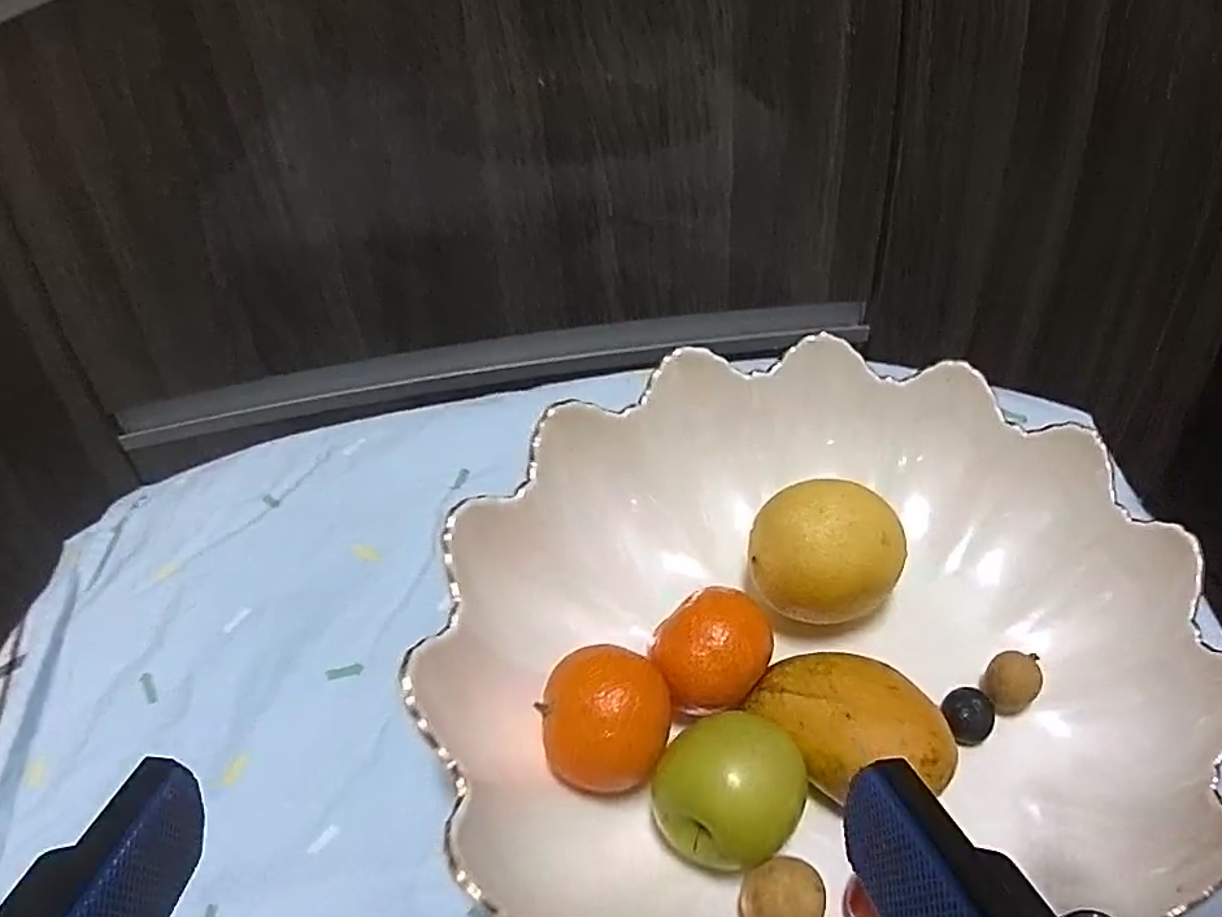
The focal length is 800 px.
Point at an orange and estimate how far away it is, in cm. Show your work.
Pixel: (600, 703)
Edges: (605, 644), (605, 792)
Size in the image = 792 - 644 = 148 px
True size ~ 4.8 cm
Distance = focal length * true size / size in the image = 800 * 4.8 / 148 = 25.9 cm
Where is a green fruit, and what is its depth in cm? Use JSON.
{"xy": [730, 779], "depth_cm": 21.9}
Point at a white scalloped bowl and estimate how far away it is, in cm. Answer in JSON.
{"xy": [1099, 785], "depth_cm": 22.2}
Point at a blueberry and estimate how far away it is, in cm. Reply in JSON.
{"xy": [969, 715], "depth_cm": 25.0}
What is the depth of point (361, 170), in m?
0.448
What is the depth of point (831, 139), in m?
0.451
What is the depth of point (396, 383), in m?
0.554
